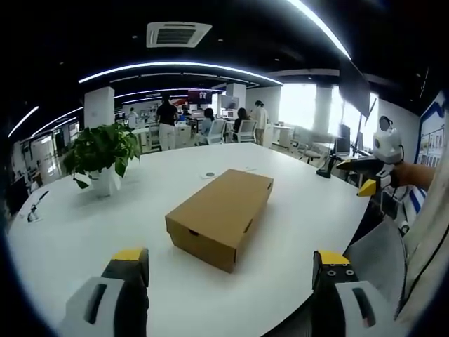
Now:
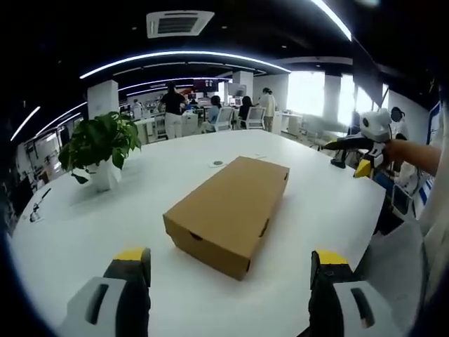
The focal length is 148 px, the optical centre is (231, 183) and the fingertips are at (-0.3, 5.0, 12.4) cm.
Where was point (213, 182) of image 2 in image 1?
[206, 191]
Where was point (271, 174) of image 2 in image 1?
[256, 184]
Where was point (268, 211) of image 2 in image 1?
[253, 214]
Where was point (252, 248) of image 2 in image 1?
[239, 242]
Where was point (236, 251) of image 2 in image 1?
[225, 243]
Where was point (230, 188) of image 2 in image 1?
[221, 196]
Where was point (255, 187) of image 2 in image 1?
[242, 195]
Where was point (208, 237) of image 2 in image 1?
[203, 233]
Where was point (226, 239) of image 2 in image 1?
[218, 234]
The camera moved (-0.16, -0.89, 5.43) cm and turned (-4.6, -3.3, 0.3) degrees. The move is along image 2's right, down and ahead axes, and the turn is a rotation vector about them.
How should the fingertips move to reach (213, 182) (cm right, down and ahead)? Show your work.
Match in image 1: (206, 191)
Lens distortion: small
Corrected for the turn = (206, 191) rotated by (4.6, 3.3, -0.3) degrees = (215, 179)
Shift in y = 179 - 182 = -3 px, too small to triangulate
Estimated depth ≈ 31.0 cm
Right of the camera = (x - centre x) · depth / focal length = (213 - 231) · 31.0 / 148 = -3.8 cm
Down from the camera = (y - centre y) · depth / focal length = (182 - 183) · 31.0 / 148 = -0.2 cm
Offset = (right, down, depth) - fingertips = (-3.8, -0.2, 31.0) - (-0.3, 5.0, 12.4) = (-3.5, -5.2, 18.6) cm
Between the fingers? no
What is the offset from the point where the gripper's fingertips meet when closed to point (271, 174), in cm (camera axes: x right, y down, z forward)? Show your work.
Match in image 1: (256, 184)
Lens distortion: small
Corrected for the turn = (256, 184) rotated by (4.6, 3.3, -0.3) degrees = (265, 172)
Shift in x = 265 - 271 = -6 px, too small to triangulate
Estimated depth ≈ 34.7 cm
Right of the camera ≈ 9.5 cm
Down from the camera ≈ -2.2 cm
Offset = (right, down, depth) - fingertips = (9.5, -2.2, 34.7) - (-0.3, 5.0, 12.4) = (9.8, -7.2, 22.3) cm
Between the fingers? no
